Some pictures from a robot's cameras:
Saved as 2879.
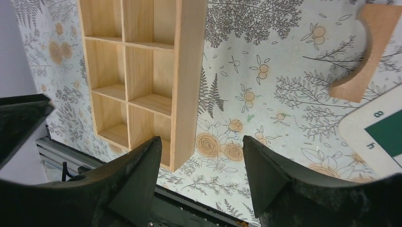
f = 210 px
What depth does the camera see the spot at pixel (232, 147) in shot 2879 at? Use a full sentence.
The camera sees the spot at pixel (232, 147) in shot 2879 at a depth of 28.1cm.
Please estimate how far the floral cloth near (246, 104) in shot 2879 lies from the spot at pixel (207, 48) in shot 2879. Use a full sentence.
As the crow flies, the floral cloth near (246, 104) in shot 2879 to the spot at pixel (207, 48) in shot 2879 is 8.4cm.
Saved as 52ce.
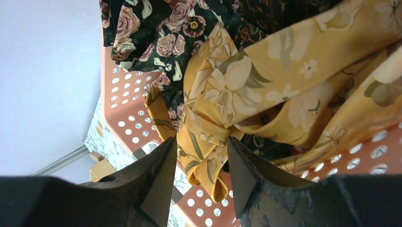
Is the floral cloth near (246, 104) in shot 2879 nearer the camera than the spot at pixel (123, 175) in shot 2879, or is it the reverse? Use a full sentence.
The nearer to the camera, of the floral cloth near (246, 104) in shot 2879 and the spot at pixel (123, 175) in shot 2879, is the spot at pixel (123, 175) in shot 2879.
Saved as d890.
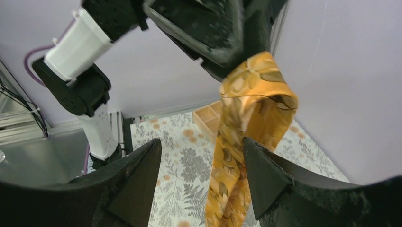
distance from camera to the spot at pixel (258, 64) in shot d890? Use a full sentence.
In camera coordinates, the spot at pixel (258, 64) in shot d890 has a depth of 11.7cm.
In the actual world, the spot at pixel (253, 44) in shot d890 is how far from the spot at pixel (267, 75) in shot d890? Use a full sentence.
distance from the spot at pixel (253, 44) in shot d890 to the spot at pixel (267, 75) in shot d890 is roughly 4.4cm
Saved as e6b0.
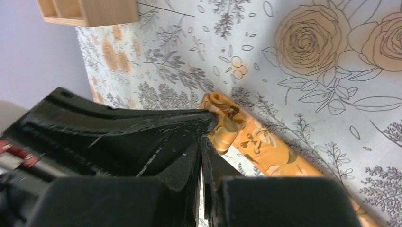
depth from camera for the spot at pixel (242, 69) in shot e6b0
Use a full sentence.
The spot at pixel (242, 69) in shot e6b0 sits 15.4cm from the camera.
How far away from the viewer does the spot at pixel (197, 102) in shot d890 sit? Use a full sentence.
The depth of the spot at pixel (197, 102) in shot d890 is 102.8cm.
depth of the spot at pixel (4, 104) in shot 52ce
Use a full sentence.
The estimated depth of the spot at pixel (4, 104) in shot 52ce from the camera is 29.4cm.
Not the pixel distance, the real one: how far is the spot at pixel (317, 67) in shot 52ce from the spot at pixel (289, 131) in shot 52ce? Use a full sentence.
Measured in 3D, the distance from the spot at pixel (317, 67) in shot 52ce to the spot at pixel (289, 131) in shot 52ce is 3.8cm.
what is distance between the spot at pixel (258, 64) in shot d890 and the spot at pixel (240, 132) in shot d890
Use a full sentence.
A straight line from the spot at pixel (258, 64) in shot d890 to the spot at pixel (240, 132) in shot d890 would be 4.3cm long.
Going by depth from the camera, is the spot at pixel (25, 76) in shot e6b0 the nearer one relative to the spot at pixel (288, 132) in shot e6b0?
no
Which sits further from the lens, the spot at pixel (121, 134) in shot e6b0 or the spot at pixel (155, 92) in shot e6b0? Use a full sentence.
Between the spot at pixel (155, 92) in shot e6b0 and the spot at pixel (121, 134) in shot e6b0, the one lying at greater depth is the spot at pixel (155, 92) in shot e6b0.
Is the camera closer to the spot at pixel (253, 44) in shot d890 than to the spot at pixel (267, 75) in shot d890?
no
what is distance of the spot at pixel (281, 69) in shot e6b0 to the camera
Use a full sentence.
Relative to the camera, the spot at pixel (281, 69) in shot e6b0 sits at a depth of 13.3cm.
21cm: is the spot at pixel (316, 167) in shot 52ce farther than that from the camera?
no
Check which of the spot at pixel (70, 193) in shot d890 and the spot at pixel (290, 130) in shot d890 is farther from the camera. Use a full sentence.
Of the spot at pixel (70, 193) in shot d890 and the spot at pixel (290, 130) in shot d890, the more remote from the camera is the spot at pixel (290, 130) in shot d890.
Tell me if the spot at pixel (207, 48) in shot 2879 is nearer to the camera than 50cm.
yes
